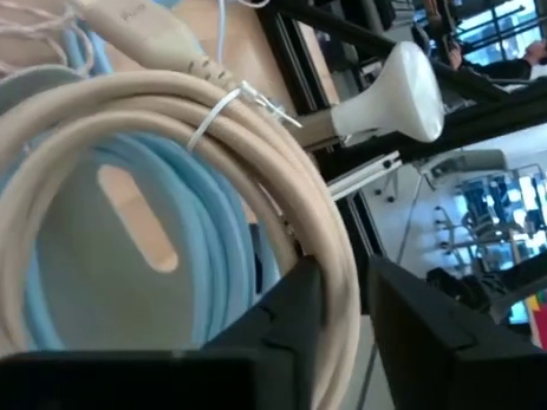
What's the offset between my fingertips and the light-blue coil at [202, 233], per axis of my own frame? Left by 5 centimetres, up by 0 centimetres, forward by 2 centimetres
